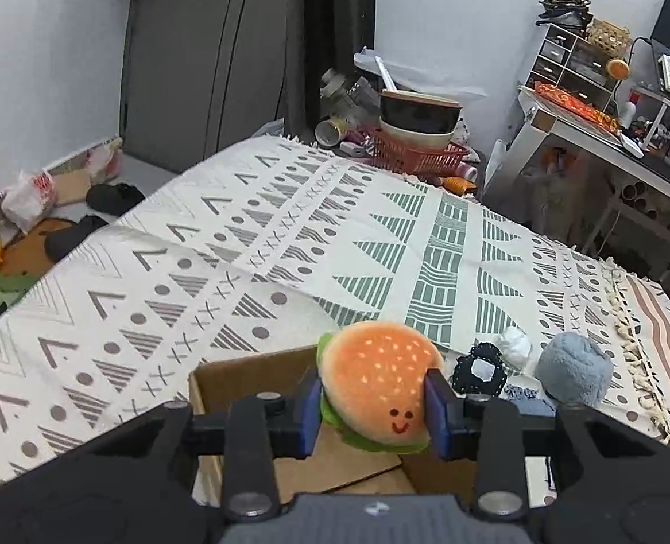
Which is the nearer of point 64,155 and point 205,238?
point 205,238

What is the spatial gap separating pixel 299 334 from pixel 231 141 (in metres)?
1.16

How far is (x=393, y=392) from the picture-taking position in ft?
0.43

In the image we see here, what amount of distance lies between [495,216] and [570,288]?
209mm

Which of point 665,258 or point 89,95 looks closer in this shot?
point 665,258

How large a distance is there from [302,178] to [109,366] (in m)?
0.44

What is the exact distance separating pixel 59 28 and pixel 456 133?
1.30 meters

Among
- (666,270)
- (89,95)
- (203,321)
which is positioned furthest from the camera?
(89,95)

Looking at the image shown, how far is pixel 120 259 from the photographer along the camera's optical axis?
464mm

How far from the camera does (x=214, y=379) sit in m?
0.28

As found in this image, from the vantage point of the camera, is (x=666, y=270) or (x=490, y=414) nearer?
(x=490, y=414)

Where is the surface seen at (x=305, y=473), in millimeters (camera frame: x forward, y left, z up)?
(313, 26, -159)

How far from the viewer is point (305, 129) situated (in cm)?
91.8

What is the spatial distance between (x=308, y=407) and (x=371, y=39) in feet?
3.83

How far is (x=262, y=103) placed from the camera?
4.308 ft

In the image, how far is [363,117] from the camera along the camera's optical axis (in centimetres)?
90.4

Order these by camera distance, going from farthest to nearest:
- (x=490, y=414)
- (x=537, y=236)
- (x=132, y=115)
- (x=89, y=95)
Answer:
(x=132, y=115) → (x=89, y=95) → (x=537, y=236) → (x=490, y=414)

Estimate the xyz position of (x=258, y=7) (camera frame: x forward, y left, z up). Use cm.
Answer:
(114.0, 25.7, 82.2)

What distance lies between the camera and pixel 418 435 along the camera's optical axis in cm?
12.9

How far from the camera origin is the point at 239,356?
16.13 inches

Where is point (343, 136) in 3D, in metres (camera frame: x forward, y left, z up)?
(0.930, -0.015, 0.305)

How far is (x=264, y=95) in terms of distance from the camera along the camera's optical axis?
1.30 m

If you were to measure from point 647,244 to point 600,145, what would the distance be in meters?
0.64
